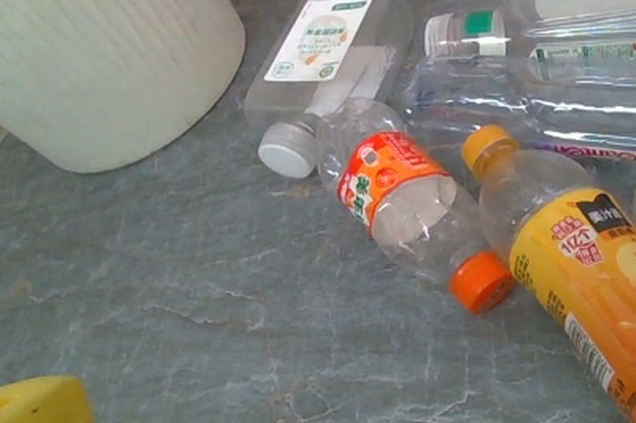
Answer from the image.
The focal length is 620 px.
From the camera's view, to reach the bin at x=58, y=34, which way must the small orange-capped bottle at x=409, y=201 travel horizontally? left
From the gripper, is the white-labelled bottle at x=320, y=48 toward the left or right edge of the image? left
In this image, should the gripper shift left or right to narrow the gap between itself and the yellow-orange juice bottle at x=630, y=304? right
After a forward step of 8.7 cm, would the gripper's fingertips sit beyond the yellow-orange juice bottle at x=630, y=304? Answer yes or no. No
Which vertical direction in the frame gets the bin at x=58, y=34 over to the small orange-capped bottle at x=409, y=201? down
